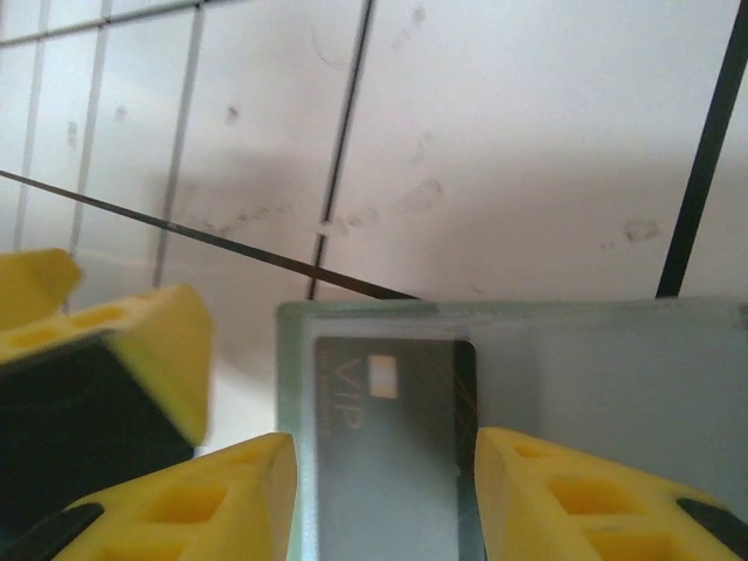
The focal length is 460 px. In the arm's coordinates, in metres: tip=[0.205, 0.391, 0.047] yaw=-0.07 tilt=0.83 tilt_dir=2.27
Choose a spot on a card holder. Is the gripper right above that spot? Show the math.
Card holder: at (608, 374)
Spot straight below the gripper: (451, 430)
Error right in the picture ≈ 0.035 m
Error up in the picture ≈ 0.014 m
Picture right, in the arm's axes = (cos(yaw), sin(yaw)) = (cos(-0.07), sin(-0.07)) = (0.998, -0.070)
Picture up, in the arm's axes = (-sin(yaw), cos(yaw)) = (0.070, 0.998)
Move = error right × picture right + error up × picture up = 0.035 × (0.998, -0.070) + 0.014 × (0.070, 0.998) = (0.036, 0.012) m
Target = tip + move = (0.205, 0.391) + (0.036, 0.012) = (0.241, 0.403) m
Length of the move = √(0.036² + 0.012²) = 0.038 m
Lined up (within 0.02 m)? 0.038 ≥ 0.02, so no
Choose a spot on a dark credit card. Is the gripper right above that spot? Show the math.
Dark credit card: at (392, 408)
Spot straight below the gripper: (451, 430)
Error right in the picture ≈ -0.016 m
Error up in the picture ≈ 0.004 m
Picture right, in the arm's axes = (cos(yaw), sin(yaw)) = (cos(-0.07), sin(-0.07)) = (0.998, -0.070)
Picture up, in the arm's axes = (-sin(yaw), cos(yaw)) = (0.070, 0.998)
Move = error right × picture right + error up × picture up = -0.016 × (0.998, -0.070) + 0.004 × (0.070, 0.998) = (-0.016, 0.005) m
Target = tip + move = (0.205, 0.391) + (-0.016, 0.005) = (0.189, 0.396) m
Length of the move = √((-0.016)² + 0.005²) = 0.017 m
Lined up (within 0.02 m)? 0.017 < 0.02, so yes
